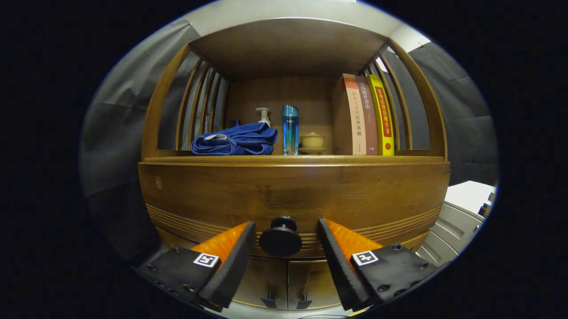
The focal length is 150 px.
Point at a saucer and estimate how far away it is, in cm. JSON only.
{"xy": [312, 151], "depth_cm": 44.4}
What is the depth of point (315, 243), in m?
0.152
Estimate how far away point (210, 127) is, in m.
0.424
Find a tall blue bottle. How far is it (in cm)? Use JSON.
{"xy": [290, 125], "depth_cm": 46.2}
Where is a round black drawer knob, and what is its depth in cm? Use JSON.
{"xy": [278, 240], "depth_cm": 12.8}
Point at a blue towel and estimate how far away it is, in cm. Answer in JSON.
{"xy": [249, 138], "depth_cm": 28.4}
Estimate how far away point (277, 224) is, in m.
0.149
